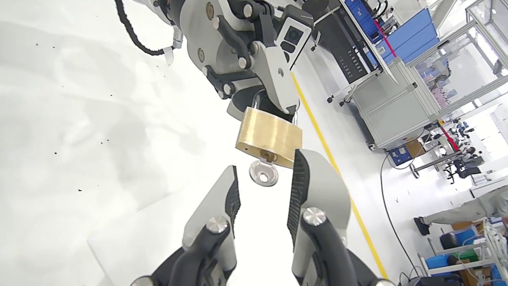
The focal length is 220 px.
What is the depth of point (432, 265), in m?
2.522
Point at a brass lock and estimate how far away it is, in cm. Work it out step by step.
Position in the image: (266, 136)
Edges: (262, 159), (278, 116)
Size in the image = √((278 - 262)² + (159 - 116)²) = 46 px
Actual size ≈ 3.2 cm
Depth = focal length × actual size / size in the image = 220 × 3.2 / 46 = 15.3 cm
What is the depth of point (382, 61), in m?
2.435
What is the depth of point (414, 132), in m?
2.749
